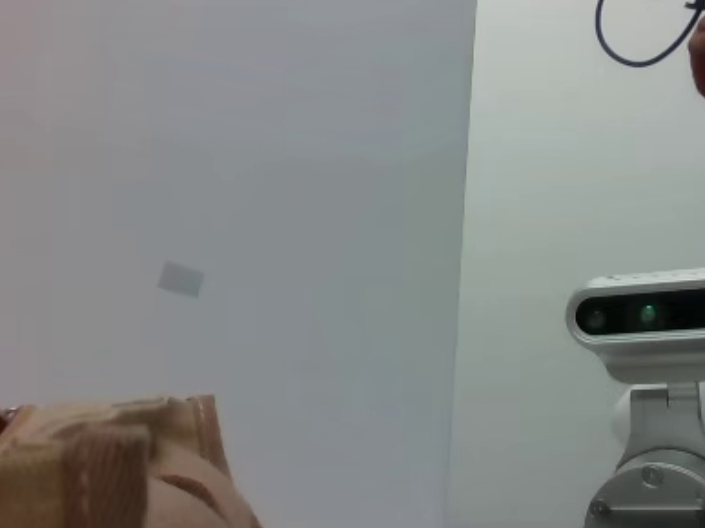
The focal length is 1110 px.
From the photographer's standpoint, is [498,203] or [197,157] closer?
[197,157]

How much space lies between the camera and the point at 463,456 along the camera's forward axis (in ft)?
6.654

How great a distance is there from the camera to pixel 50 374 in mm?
1018

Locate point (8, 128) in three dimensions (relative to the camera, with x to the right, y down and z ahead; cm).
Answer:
(-30.8, -12.2, 101.1)

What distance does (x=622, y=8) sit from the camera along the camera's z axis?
1975 mm

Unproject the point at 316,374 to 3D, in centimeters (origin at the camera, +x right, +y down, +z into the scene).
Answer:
(-3.2, 9.7, 97.6)

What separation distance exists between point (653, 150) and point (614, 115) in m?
0.091

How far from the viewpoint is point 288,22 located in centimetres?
96.4

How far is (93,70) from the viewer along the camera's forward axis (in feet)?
3.266

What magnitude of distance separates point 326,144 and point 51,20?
270mm

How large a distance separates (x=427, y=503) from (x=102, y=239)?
1.216ft

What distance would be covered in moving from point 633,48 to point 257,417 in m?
1.263

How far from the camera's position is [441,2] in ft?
3.088

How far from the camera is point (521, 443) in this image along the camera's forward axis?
2012 mm

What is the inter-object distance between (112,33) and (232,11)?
0.110 metres

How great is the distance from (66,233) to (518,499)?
124.0 centimetres

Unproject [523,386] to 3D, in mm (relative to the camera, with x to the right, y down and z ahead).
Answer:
(311, 224, 2007)

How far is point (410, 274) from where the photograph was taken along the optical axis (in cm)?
95.7

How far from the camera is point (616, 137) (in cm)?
195.4

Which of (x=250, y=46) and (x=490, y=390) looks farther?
(x=490, y=390)

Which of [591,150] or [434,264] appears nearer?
[434,264]
